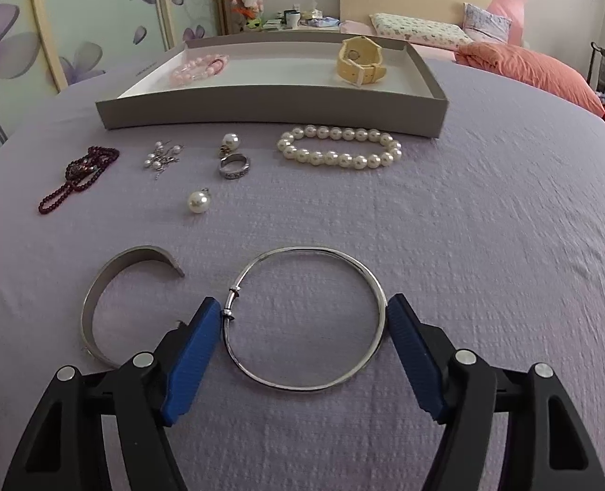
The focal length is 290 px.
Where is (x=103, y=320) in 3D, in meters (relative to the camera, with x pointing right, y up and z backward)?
(-0.103, -0.040, -0.121)

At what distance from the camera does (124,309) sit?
0.412ft

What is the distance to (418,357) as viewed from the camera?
82mm

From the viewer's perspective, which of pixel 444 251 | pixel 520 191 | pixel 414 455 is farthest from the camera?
pixel 520 191

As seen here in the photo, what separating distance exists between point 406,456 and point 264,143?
208 mm

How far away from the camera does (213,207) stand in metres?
0.165

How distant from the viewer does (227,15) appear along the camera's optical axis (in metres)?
1.602

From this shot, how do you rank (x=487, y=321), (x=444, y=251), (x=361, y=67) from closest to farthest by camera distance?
(x=487, y=321) < (x=444, y=251) < (x=361, y=67)

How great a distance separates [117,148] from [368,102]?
0.718 ft

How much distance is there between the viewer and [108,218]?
16.3 cm

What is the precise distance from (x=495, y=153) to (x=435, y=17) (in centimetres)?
215.5

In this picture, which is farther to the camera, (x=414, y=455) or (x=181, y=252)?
(x=181, y=252)

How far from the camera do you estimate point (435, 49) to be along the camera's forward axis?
50.74 inches

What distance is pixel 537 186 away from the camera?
0.569ft

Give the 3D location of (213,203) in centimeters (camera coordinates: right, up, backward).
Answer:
(-5.3, 2.5, -16.8)

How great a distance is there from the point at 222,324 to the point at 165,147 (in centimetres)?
16.1

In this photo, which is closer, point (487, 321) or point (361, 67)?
point (487, 321)

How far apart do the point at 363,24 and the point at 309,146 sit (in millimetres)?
2019

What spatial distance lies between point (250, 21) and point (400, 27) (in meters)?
1.026

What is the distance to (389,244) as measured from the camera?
0.146 meters

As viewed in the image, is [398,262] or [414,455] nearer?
[414,455]

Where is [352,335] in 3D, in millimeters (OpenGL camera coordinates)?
(21, -38, -119)

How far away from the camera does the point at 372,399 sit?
0.102m
